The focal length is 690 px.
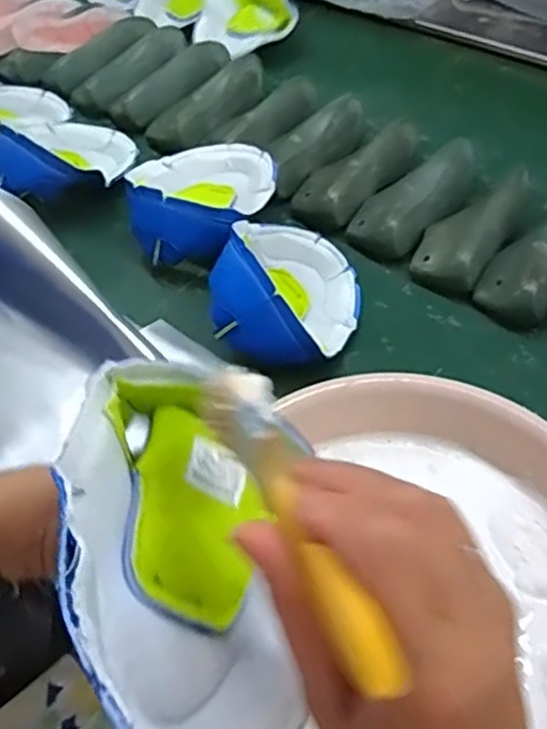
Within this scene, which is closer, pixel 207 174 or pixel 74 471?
pixel 74 471

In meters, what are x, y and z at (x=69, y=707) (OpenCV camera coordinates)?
(-0.157, 0.264, 0.558)

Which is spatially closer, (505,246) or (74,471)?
(74,471)

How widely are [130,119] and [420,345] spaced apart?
0.60 m

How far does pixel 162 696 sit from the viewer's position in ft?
0.92

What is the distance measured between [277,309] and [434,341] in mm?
195

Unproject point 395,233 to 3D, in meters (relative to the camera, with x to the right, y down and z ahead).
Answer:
(0.150, -0.160, 0.824)

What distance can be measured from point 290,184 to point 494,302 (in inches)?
12.66

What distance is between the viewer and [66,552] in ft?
0.86

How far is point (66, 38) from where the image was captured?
1165 mm

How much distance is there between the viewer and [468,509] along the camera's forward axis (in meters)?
0.50

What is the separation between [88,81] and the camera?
1084 mm

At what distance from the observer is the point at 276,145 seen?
96.6cm

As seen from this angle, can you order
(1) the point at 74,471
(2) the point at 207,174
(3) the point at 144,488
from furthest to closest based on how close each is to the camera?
(2) the point at 207,174, (3) the point at 144,488, (1) the point at 74,471

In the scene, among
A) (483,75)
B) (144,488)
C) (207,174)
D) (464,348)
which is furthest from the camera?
(483,75)

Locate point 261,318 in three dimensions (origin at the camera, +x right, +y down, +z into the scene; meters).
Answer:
(-0.011, -0.047, 0.681)

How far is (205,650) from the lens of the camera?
31.1 cm

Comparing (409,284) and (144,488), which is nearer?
(144,488)

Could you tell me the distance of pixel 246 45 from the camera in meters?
1.15

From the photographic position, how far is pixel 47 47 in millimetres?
1142

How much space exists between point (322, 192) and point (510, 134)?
0.37 m

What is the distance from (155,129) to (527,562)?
800 millimetres

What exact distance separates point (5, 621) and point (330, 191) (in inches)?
24.70
